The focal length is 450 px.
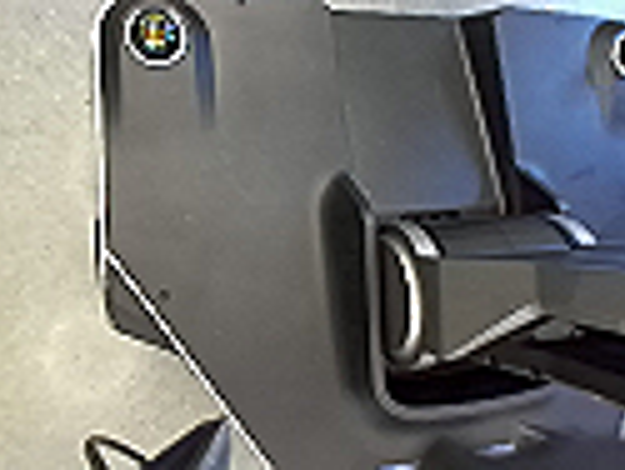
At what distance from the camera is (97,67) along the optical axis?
1.288ft

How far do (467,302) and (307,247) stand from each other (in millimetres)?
149

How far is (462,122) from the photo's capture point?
0.526 m

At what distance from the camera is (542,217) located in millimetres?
411

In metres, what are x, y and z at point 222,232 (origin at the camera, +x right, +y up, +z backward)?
(-0.080, 0.002, -0.400)

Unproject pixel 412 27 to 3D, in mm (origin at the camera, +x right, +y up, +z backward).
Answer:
(118, 246, -541)

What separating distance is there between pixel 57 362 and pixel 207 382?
0.397 metres

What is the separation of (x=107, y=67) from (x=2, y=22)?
373mm

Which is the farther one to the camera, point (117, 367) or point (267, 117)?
point (117, 367)

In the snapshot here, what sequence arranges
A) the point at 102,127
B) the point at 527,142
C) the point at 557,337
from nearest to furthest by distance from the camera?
the point at 557,337, the point at 102,127, the point at 527,142

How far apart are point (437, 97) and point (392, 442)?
370mm

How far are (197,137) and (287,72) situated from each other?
0.110 metres

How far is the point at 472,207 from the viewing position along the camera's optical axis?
51.0cm

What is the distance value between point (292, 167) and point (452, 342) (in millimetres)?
206

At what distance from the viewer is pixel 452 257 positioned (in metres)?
0.336

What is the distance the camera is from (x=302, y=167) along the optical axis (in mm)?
426

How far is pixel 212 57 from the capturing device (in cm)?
41.9

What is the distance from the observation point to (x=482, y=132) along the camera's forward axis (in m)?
0.526

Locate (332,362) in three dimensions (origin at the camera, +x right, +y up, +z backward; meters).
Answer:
(0.017, -0.113, -0.403)

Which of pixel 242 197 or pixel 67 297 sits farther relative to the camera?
pixel 67 297

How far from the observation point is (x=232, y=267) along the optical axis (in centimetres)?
39.7

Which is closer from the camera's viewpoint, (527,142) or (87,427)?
(527,142)

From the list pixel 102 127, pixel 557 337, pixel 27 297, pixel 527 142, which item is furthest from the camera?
pixel 27 297
